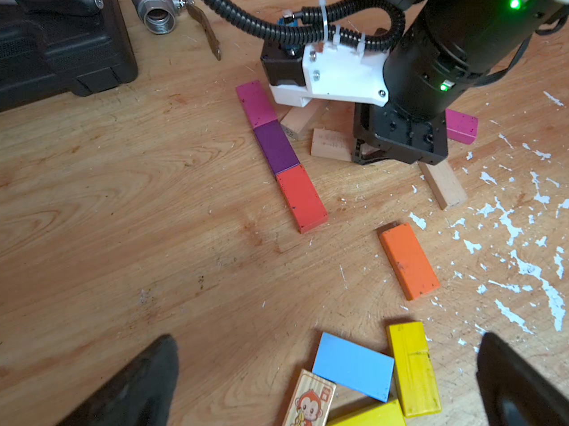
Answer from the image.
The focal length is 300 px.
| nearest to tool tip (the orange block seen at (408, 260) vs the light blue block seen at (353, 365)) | The light blue block |
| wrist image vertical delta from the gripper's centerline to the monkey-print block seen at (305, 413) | Down: 6.1 inches |
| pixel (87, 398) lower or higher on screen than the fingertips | Lower |
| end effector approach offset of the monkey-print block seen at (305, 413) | 2.4 inches |
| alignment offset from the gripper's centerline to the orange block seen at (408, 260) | Right: 2.9 inches; down: 3.8 inches |
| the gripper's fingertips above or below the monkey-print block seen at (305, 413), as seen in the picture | Above |
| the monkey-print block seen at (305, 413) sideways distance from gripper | Left: 0.7 inches |
